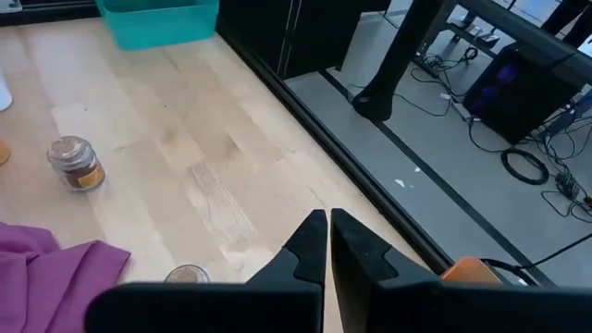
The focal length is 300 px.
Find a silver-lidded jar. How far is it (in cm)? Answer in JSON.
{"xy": [72, 158], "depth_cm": 30.0}
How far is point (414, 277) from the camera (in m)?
0.06
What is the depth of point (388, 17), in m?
2.87
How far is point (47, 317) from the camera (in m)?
0.24
